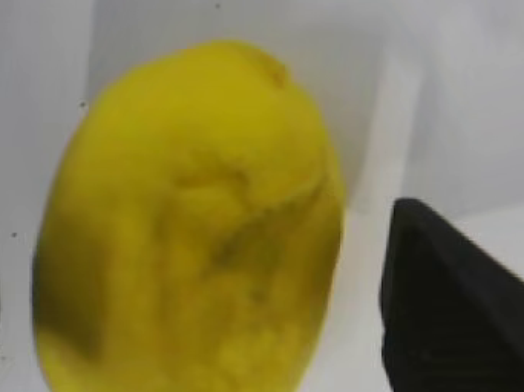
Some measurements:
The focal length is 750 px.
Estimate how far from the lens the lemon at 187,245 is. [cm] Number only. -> 11
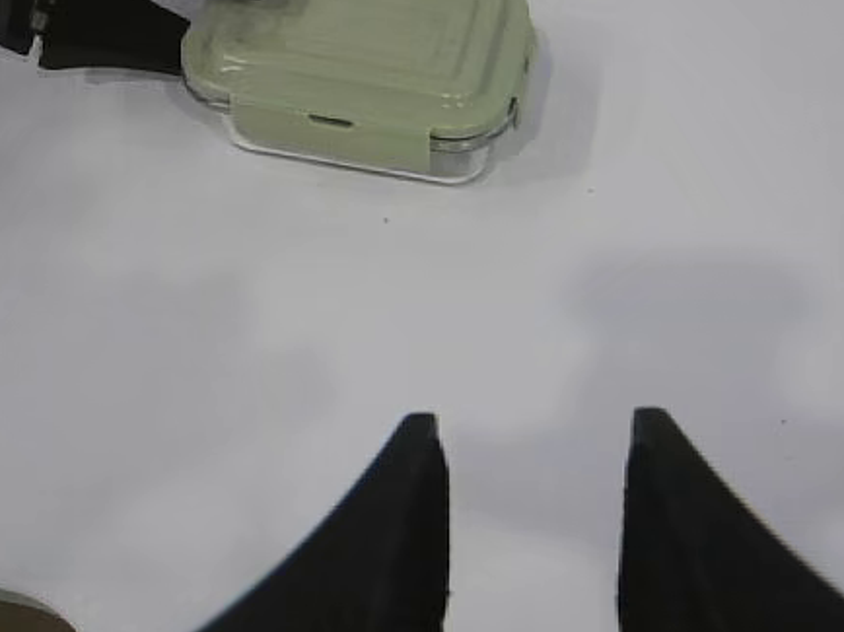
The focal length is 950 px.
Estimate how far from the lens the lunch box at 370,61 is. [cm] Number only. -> 42
